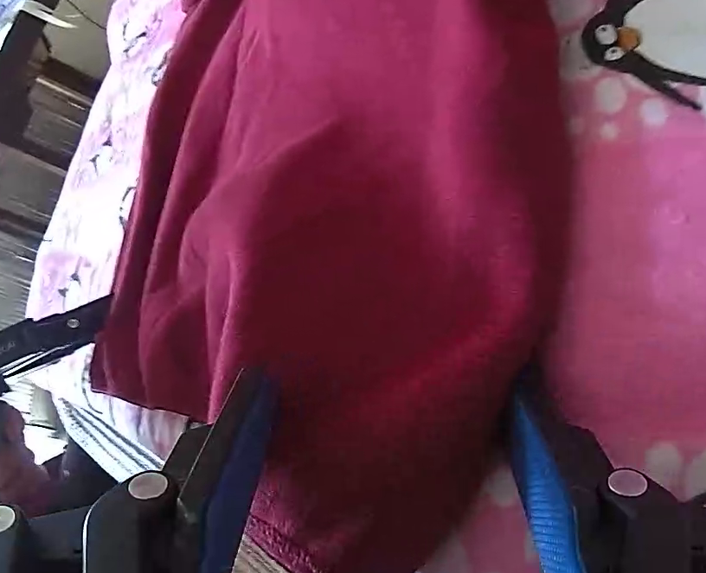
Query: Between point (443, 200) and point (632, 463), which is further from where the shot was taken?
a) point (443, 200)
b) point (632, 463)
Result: a) point (443, 200)
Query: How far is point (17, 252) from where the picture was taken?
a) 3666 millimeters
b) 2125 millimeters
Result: b) 2125 millimeters
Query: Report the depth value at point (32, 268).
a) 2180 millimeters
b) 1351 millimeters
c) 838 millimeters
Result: a) 2180 millimeters
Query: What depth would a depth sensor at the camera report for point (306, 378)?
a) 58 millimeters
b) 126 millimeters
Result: b) 126 millimeters
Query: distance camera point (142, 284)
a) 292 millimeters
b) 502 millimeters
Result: a) 292 millimeters
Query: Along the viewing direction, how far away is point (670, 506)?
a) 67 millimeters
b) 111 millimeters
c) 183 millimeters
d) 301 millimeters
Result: a) 67 millimeters
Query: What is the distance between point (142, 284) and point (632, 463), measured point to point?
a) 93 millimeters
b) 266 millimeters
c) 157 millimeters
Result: b) 266 millimeters
